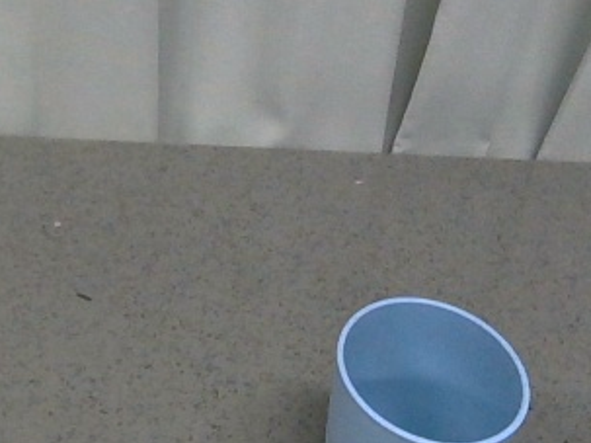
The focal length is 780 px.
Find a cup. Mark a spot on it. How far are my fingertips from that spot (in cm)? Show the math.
Where the fingertips would meet: at (279, 307), depth ≈ 10.2 cm
Cup: at (432, 389), depth ≈ 36.7 cm
Ahead = object depth − fingertip depth = 36.7 − 10.2 = 26.5 cm
Right of the fingertips ≈ 9.9 cm
Down from the fingertips ≈ 8.7 cm
Total distance = √(ahead² + right² + down²) = √(26.5² + 9.9² + 8.7²) = 29.6 cm
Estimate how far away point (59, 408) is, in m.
0.416
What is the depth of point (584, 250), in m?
0.562
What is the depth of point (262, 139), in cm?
64.4
